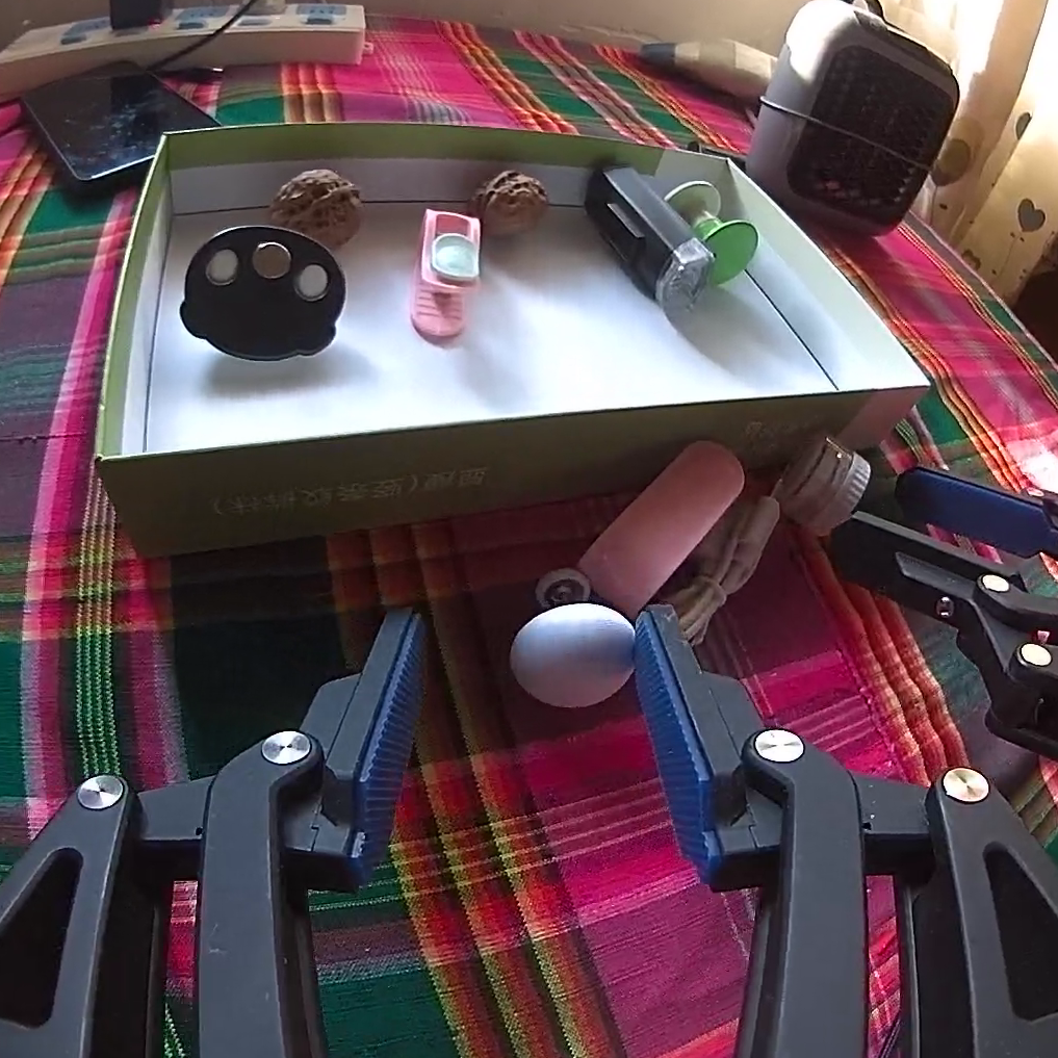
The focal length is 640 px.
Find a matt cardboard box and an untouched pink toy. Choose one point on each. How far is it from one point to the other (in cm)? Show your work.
Matt cardboard box: at (567, 389), depth ≈ 19.1 cm
Untouched pink toy: at (660, 531), depth ≈ 14.0 cm
Difference across the image ≈ 4.1 cm
Depth difference = 19.1 - 14.0 = 5.1 cm
Distance = √(difference across the image² + depth difference²) = √(4.1² + 5.1²) = 6.5 cm
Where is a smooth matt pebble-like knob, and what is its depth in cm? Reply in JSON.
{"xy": [572, 656], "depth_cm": 11.8}
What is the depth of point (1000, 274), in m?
0.754
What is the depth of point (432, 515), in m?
0.148
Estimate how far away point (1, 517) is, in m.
0.120
